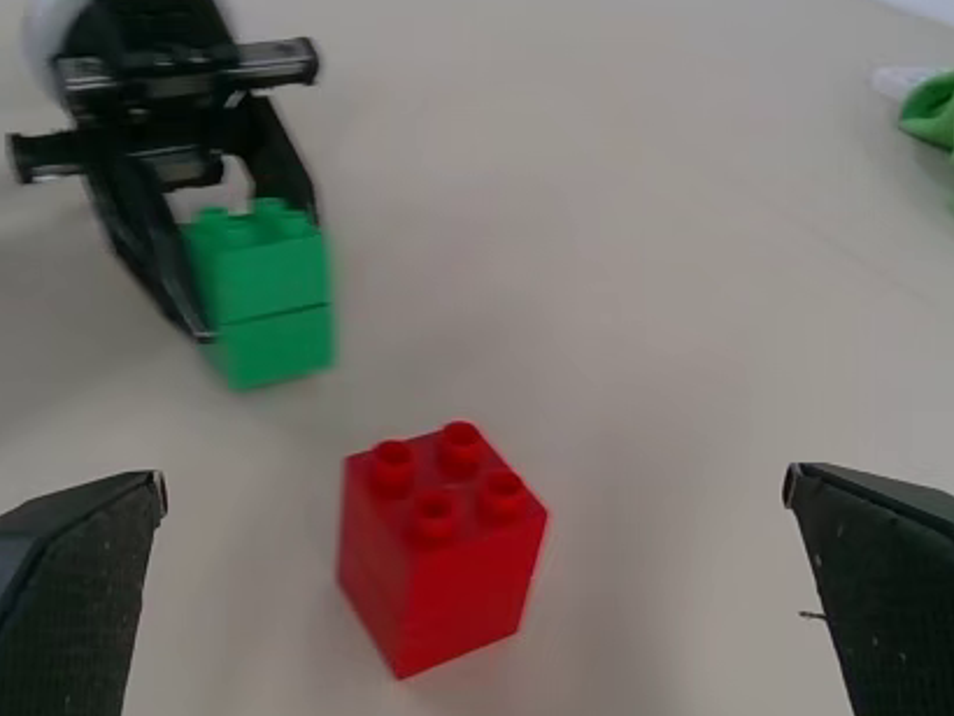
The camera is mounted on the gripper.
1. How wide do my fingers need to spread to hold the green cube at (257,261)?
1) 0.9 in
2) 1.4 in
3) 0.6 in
2
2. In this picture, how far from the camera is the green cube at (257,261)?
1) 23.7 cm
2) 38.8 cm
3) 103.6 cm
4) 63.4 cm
1
